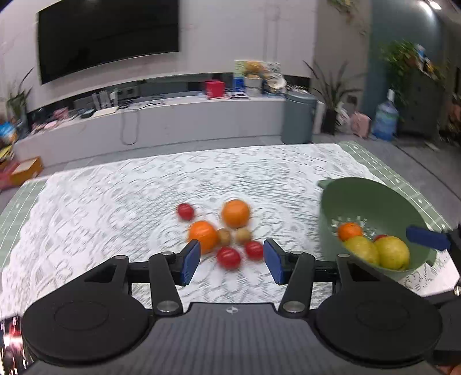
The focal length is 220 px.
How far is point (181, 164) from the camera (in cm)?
50.7
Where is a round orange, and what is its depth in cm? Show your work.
Location: (236, 211)
Edge pixels: (232, 228), (238, 199)
Apparent size = √((238 − 232)² + (228 − 199)²) = 30 px
Physical size ≈ 4.6 cm
Distance = focal length × physical size / apparent size = 220 × 4.6 / 30 = 33.7 cm
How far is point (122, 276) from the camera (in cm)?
7.6
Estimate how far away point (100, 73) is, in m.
1.28
